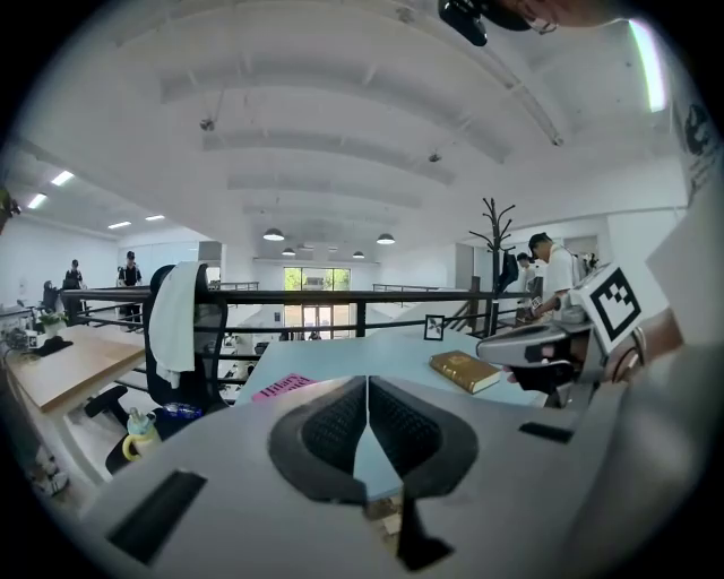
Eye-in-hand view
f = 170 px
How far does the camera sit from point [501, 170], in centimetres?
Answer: 247.2 cm
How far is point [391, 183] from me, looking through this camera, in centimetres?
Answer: 403.2 cm
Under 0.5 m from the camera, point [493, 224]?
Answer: no
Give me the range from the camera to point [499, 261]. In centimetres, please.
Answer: 103.8 cm
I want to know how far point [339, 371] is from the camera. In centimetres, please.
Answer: 60.0 cm
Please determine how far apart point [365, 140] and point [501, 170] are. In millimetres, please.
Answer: 2821 mm
